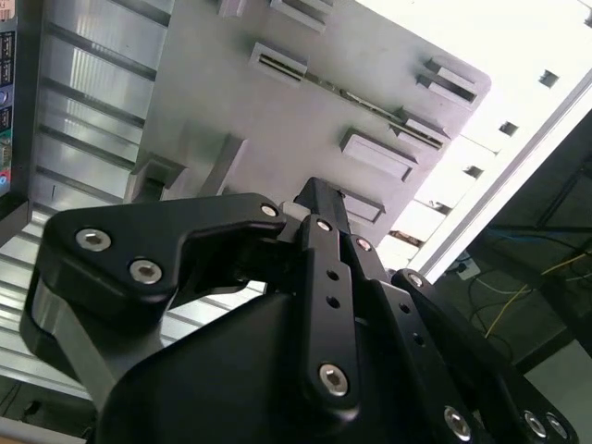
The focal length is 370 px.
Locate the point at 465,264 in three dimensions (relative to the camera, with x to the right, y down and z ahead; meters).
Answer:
(0.622, 0.163, 1.326)

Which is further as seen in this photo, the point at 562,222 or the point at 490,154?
the point at 562,222

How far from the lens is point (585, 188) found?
1128mm

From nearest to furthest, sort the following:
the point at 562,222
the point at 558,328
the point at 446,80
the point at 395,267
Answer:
the point at 446,80
the point at 395,267
the point at 562,222
the point at 558,328

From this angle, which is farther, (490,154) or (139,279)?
(490,154)

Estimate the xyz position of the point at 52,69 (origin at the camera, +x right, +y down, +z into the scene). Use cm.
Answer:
(-17.7, -10.9, 26.5)

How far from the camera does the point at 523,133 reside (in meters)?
0.277

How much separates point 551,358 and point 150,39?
202.0cm

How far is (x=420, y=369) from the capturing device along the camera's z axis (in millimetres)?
76

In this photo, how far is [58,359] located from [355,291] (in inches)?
3.07

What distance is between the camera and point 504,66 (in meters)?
0.253

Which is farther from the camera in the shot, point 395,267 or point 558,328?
point 558,328

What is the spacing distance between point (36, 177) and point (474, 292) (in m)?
1.509

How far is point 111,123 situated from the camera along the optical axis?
286 mm

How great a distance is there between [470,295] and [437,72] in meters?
1.430

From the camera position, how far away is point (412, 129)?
251 mm

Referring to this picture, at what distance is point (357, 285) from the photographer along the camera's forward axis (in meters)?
0.111

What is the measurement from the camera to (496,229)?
3.937 feet

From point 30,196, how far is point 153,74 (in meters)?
0.155

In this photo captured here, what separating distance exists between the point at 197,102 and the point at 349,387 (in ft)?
0.811

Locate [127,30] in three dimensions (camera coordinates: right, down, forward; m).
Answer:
(-0.115, -0.130, 0.250)

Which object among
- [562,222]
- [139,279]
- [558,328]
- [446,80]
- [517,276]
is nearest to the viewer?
[139,279]

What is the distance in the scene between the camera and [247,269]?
0.370 feet
